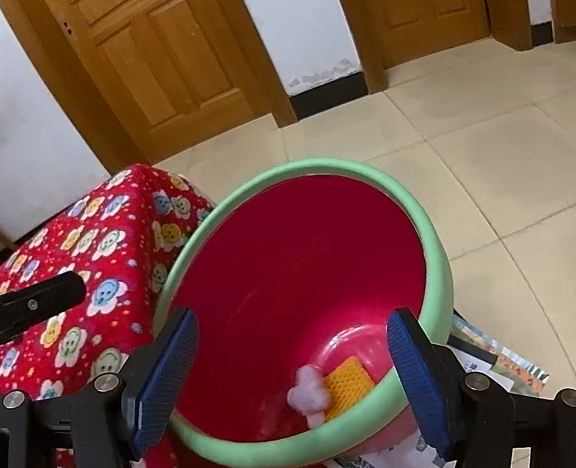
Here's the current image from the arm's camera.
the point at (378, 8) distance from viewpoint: 4.5 ft
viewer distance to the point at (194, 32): 4.5 ft
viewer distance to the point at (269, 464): 0.5 ft
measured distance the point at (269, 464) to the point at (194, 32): 5.4 ft
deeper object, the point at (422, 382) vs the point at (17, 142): the point at (17, 142)
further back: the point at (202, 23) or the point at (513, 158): the point at (202, 23)
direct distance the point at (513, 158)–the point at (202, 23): 4.6 ft
